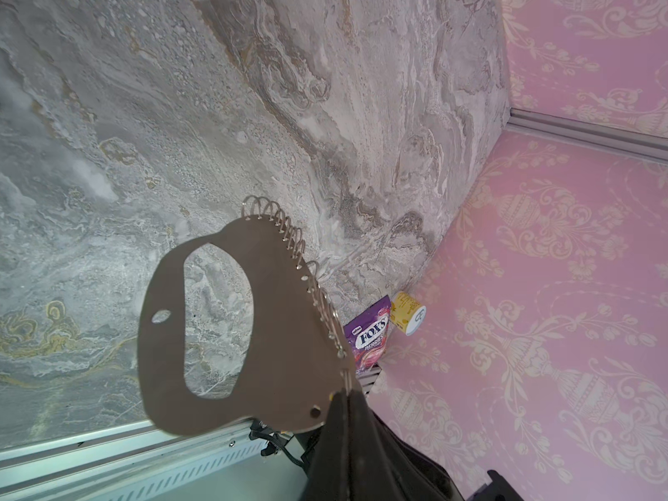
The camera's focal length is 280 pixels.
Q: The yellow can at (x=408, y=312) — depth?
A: Approximately 24.1 inches.
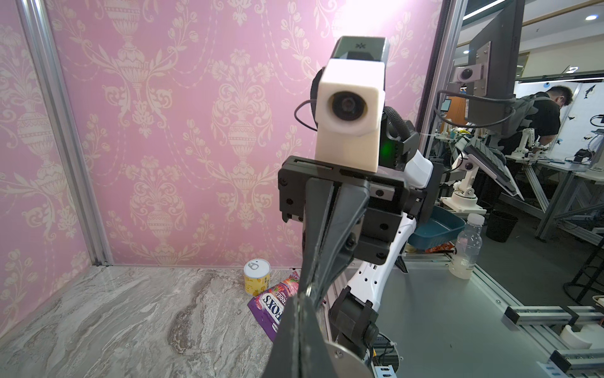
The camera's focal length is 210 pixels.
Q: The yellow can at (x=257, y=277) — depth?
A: Approximately 22.7 inches.
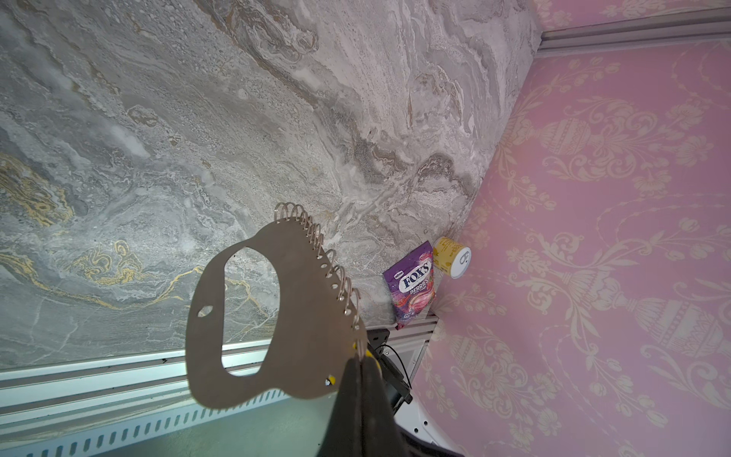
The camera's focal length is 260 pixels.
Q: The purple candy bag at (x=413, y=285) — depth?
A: Approximately 22.2 inches.
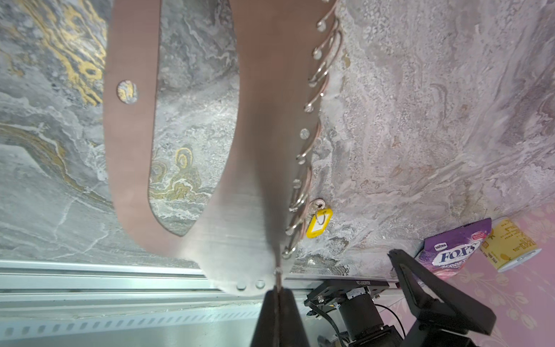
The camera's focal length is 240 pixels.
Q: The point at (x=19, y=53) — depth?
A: Approximately 3.8 inches.
